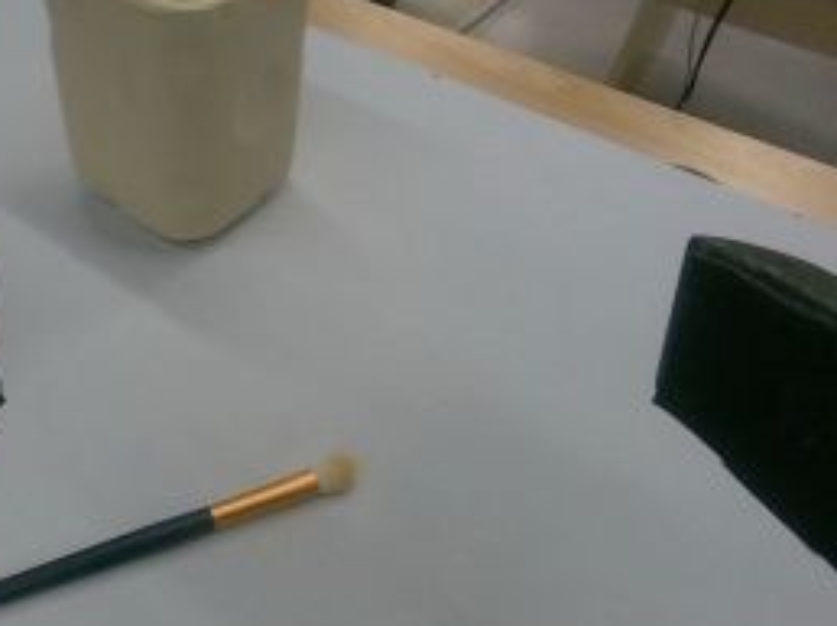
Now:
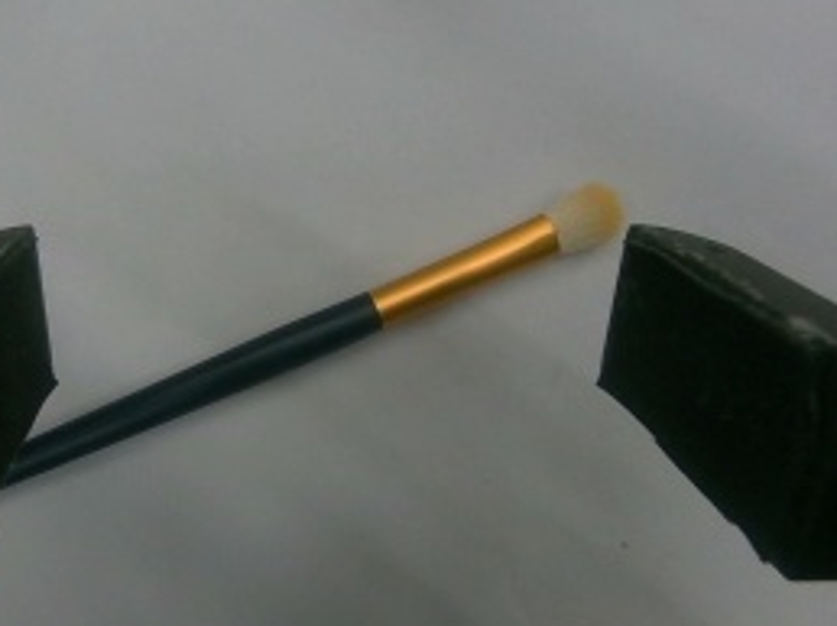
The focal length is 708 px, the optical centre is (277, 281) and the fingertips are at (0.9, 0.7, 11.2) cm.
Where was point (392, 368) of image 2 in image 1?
[219, 559]
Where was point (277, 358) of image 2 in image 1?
[141, 543]
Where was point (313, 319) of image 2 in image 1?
[161, 523]
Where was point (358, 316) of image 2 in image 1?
[197, 519]
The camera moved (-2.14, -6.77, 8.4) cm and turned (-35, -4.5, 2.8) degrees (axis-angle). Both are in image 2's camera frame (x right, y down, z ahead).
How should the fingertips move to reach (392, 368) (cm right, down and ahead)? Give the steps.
In image 1: (219, 559)
Lens distortion: small
Corrected for the turn = (219, 559) rotated by (35, 4.5, -2.8) degrees = (280, 111)
Disparity in y = 111 - 368 = -257 px
Pixels from centre = 111 - 281 = -170 px
Depth = (focal length × move down - pixels from centre × move ahead) / disparity = (708 × (-6.77) - (-170) × 8.4) / (-257) = (-4793.16 - (-1428)) / (-257) = -3365.16 / (-257) = 13.1 cm
Right of the camera = (x - centre x) × depth / focal length = (392 - 277) × 13.1 / 708 = 2.1 cm
Down from the camera = (y - centre y) × depth / focal length = (368 - 281) × 13.1 / 708 = 1.6 cm
Offset = (right, down, depth) - fingertips = (2.1, 1.6, 13.1) - (0.9, 0.7, 11.2) = (1.2, 0.9, 1.9) cm
Would closing now pinch that exact spot? maybe
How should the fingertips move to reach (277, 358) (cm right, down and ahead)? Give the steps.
In image 1: (141, 543)
Lens distortion: small
Corrected for the turn = (141, 543) rotated by (35, 4.5, -2.8) degrees = (205, 100)
Disparity in y = 100 - 358 = -258 px
Pixels from centre = 100 - 281 = -181 px
Depth = (focal length × move down - pixels from centre × move ahead) / disparity = (708 × (-6.77) - (-181) × 8.4) / (-258) = (-4793.16 - (-1520.4)) / (-258) = -3272.76 / (-258) = 12.7 cm
Right of the camera = (x - centre x) × depth / focal length = (277 - 277) × 12.7 / 708 = 0.0 cm
Down from the camera = (y - centre y) × depth / focal length = (358 - 281) × 12.7 / 708 = 1.4 cm
Offset = (right, down, depth) - fingertips = (0.0, 1.4, 12.7) - (0.9, 0.7, 11.2) = (-0.9, 0.7, 1.5) cm
Would closing now pinch that exact spot? maybe
